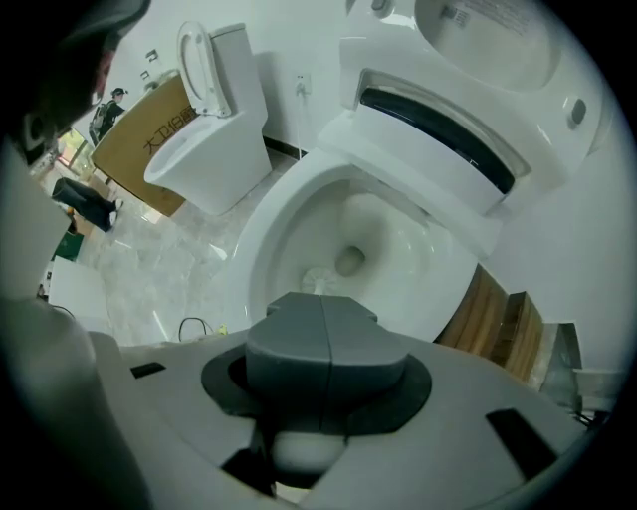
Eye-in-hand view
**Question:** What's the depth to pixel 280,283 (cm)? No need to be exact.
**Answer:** Roughly 31 cm.

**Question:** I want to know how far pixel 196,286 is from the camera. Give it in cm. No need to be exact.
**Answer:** Roughly 64 cm.

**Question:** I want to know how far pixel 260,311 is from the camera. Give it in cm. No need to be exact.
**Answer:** 22 cm or so.

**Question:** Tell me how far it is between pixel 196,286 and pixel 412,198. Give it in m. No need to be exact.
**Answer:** ~0.92 m

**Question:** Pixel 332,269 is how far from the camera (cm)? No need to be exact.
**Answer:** Depth: 43 cm.

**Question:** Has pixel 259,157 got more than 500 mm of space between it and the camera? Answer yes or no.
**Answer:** Yes

